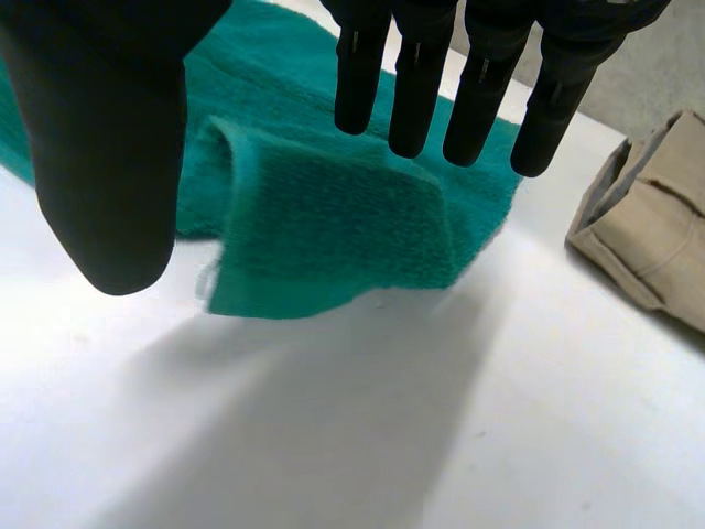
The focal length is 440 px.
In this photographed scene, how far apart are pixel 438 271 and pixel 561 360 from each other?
6.7cm

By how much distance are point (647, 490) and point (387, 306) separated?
0.118 metres

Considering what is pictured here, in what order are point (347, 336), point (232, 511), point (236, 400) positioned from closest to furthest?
point (232, 511) → point (236, 400) → point (347, 336)

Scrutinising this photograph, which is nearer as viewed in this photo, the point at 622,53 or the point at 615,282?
the point at 615,282

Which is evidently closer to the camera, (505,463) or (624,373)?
(505,463)

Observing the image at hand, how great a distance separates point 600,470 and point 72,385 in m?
0.184

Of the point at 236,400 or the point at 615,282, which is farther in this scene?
the point at 615,282

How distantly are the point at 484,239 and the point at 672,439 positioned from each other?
123mm

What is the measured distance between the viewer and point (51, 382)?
0.128 metres

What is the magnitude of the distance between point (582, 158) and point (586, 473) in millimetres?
353

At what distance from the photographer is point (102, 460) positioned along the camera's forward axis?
0.118m

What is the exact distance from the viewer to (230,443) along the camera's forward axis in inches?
5.11

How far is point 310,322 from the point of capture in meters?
0.169

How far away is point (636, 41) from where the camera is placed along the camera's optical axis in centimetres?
53.6

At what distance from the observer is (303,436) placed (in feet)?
0.450

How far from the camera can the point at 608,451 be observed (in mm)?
167

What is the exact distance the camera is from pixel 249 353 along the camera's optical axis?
0.500ft

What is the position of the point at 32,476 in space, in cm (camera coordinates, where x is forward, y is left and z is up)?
(11.1, 8.2, -5.6)

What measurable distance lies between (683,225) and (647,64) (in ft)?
1.417

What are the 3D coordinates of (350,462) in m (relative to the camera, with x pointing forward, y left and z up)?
(0.136, -0.001, -0.063)

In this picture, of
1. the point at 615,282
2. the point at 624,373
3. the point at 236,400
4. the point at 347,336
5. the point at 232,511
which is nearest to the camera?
the point at 232,511

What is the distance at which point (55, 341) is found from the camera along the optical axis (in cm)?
13.6

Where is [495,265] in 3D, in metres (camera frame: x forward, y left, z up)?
(0.231, -0.078, -0.002)
